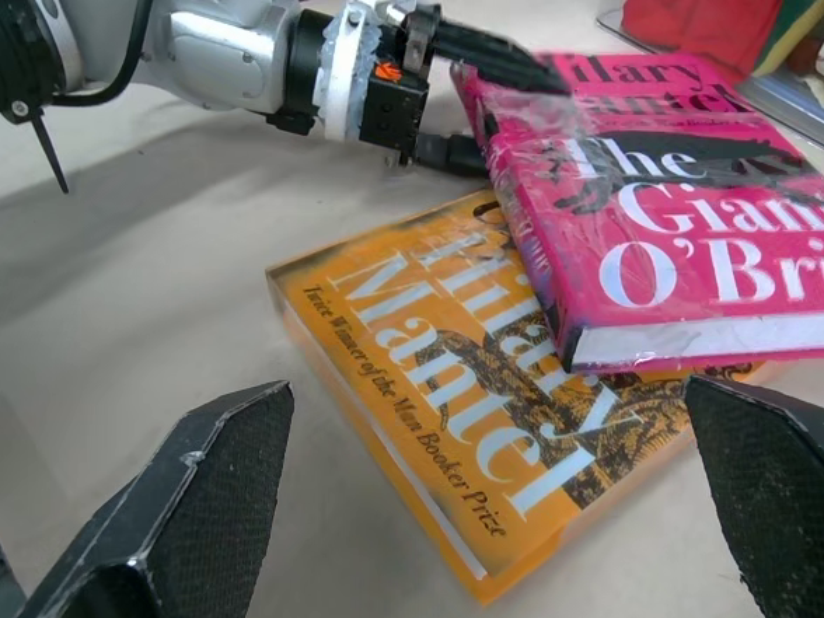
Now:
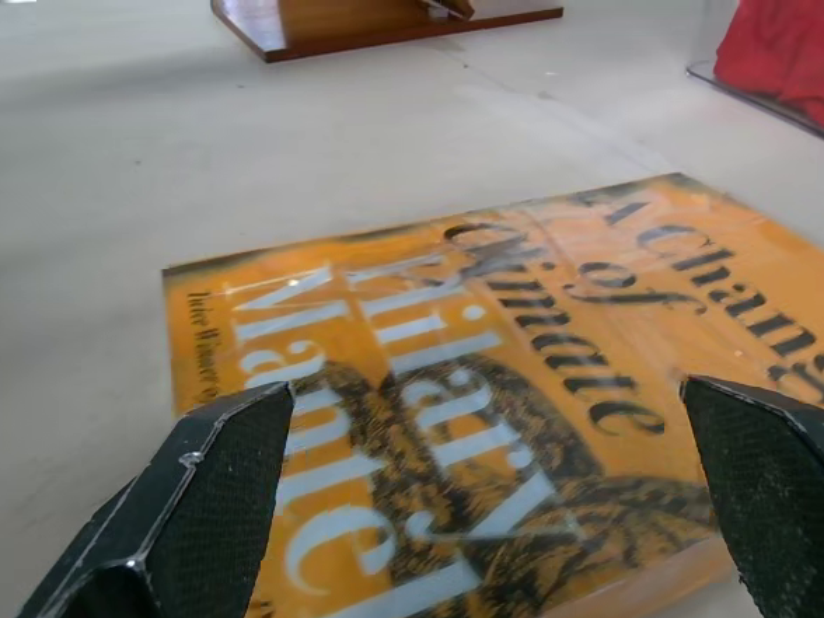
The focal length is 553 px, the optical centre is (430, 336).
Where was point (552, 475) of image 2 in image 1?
[613, 387]
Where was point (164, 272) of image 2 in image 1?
[271, 274]
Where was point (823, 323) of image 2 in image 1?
hidden
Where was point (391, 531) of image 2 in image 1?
[533, 438]
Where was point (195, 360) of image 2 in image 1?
[341, 344]
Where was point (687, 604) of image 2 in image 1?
[694, 449]
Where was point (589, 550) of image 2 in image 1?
[648, 427]
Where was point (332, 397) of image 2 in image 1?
[455, 357]
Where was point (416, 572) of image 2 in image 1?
[558, 458]
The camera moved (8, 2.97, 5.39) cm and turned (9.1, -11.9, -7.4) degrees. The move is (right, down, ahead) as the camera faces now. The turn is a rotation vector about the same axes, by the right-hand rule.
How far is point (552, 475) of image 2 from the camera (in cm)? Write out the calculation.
Match in image 1: (613, 387)
Lens distortion: small
Corrected for the turn = (613, 387) rotated by (-9.1, 11.9, 7.4) degrees = (745, 522)
Shift in x = 745 - 552 = 193 px
Pixels from centre = 745 - 430 = 315 px
Depth = (focal length * move right - pixels from centre * move ahead) / shift = (553 * 8 - 315 * 5.39) / 193 = (4424 - 1697.85) / 193 = 2726.15 / 193 = 14.1 cm
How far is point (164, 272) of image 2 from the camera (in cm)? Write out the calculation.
Match in image 1: (271, 274)
Lens distortion: small
Corrected for the turn = (271, 274) rotated by (-9.1, 11.9, 7.4) degrees = (394, 351)
Shift in x = 394 - 164 = 230 px
Pixels from centre = 394 - 430 = -36 px
Depth = (focal length * move right - pixels from centre * move ahead) / shift = (553 * 8 - (-36) * 5.39) / 230 = (4424 - (-194.04)) / 230 = 4618.04 / 230 = 20.1 cm
